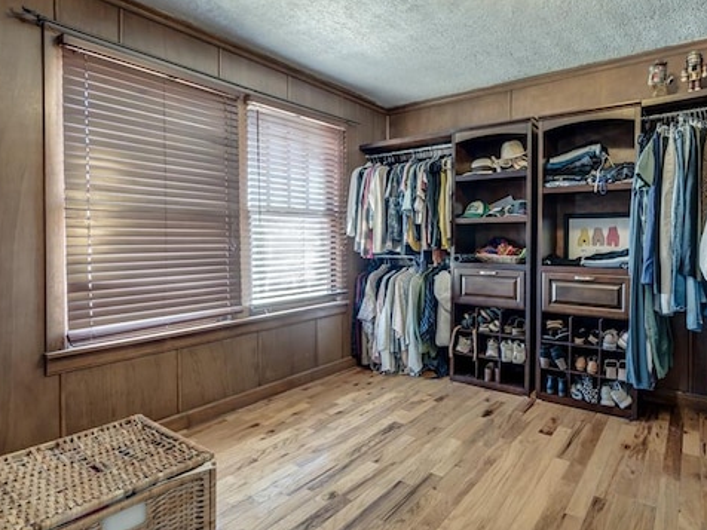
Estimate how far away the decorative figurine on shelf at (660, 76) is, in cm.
275.4
